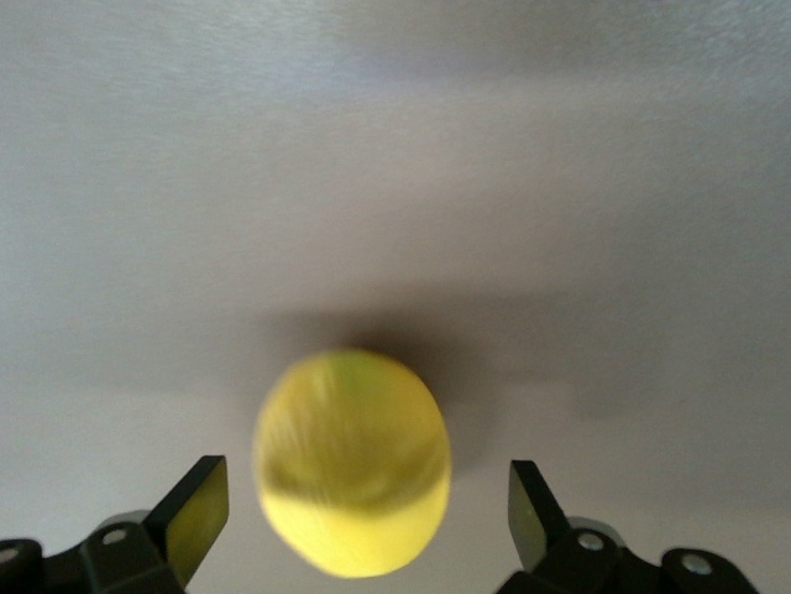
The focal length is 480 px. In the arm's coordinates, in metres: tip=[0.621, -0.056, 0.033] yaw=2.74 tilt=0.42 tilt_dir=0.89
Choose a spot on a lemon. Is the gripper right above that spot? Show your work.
Lemon: at (352, 478)
Spot straight below the gripper: (369, 483)
Gap right in the picture ≈ 0.001 m
Gap up in the picture ≈ 0.028 m
Picture right, in the arm's axes = (cos(yaw), sin(yaw)) = (cos(2.74), sin(2.74)) = (-0.920, 0.391)
Picture up, in the arm's axes = (-sin(yaw), cos(yaw)) = (-0.391, -0.920)
Move = gap right × picture right + gap up × picture up = 0.001 × (-0.920, 0.391) + 0.028 × (-0.391, -0.920) = (-0.012, -0.025) m
Goal = tip + move = (0.621, -0.056) + (-0.012, -0.025) = (0.609, -0.081) m
Length of the move = √((-0.012)² + (-0.025)²) = 0.028 m
Lined up (within 0.02 m)? 0.028 ≥ 0.02, so no
